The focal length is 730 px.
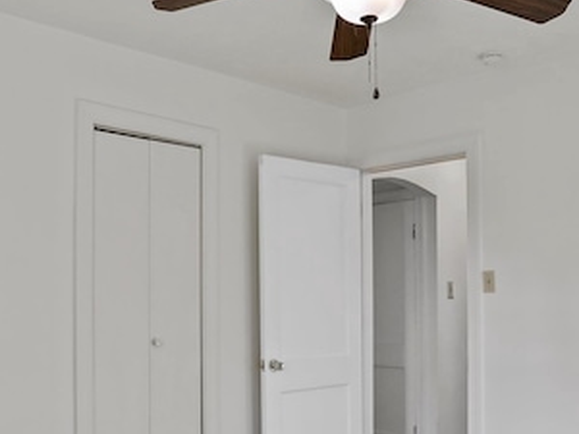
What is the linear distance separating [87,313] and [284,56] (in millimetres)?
1544

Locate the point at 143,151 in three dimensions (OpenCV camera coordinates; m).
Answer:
(-0.71, -0.31, 3.59)

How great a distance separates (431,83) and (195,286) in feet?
5.49

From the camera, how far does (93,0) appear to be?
3.01 m

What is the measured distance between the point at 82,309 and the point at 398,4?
1.99 metres

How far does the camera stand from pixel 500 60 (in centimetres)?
363

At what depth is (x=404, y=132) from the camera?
424 centimetres

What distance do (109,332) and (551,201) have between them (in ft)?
7.19

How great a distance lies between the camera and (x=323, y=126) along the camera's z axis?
4481 millimetres

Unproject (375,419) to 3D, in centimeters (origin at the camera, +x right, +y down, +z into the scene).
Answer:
(67, 158, 550)

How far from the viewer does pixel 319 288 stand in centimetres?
414

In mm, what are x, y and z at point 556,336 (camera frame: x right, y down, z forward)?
(1276, 574, 3423)

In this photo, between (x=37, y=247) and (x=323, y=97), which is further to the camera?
(x=323, y=97)

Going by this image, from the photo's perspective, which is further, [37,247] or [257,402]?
[257,402]

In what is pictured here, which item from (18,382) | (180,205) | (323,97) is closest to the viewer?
(18,382)

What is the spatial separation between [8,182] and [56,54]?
24.4 inches

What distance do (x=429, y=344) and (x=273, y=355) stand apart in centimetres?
170

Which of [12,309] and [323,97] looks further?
[323,97]

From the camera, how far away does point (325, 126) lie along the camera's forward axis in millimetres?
4489

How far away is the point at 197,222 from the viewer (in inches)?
148

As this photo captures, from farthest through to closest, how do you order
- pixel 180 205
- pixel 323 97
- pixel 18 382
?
pixel 323 97
pixel 180 205
pixel 18 382

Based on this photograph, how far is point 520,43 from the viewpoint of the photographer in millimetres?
3408

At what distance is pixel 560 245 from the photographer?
11.4 feet
